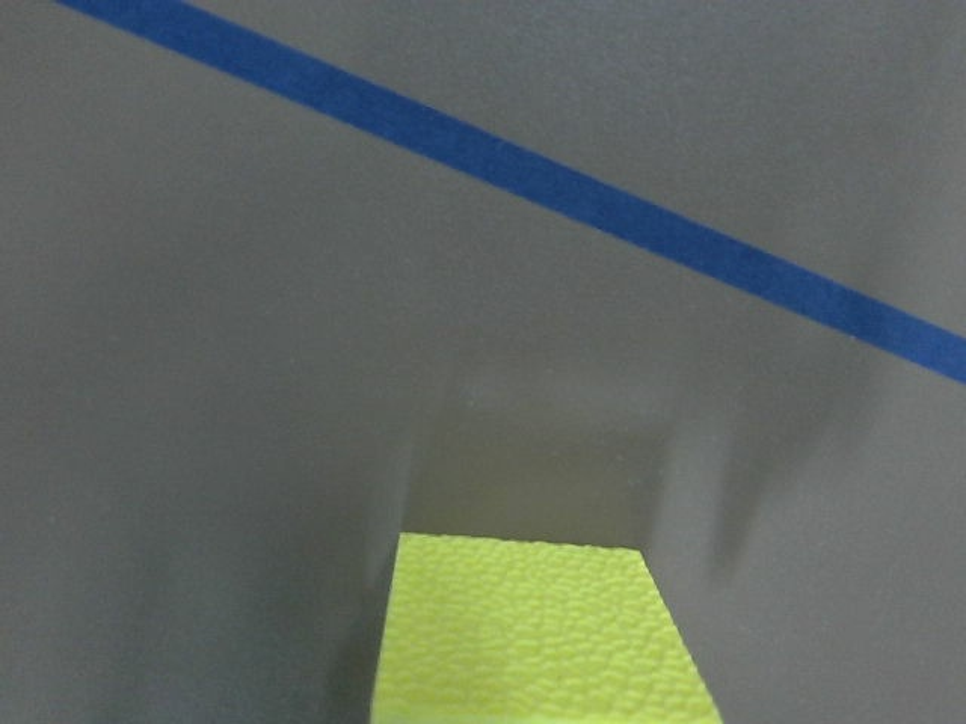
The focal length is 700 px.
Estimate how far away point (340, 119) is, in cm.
15.0
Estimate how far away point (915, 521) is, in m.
0.179
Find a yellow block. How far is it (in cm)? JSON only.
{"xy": [510, 632], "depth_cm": 13.8}
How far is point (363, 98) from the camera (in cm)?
15.0
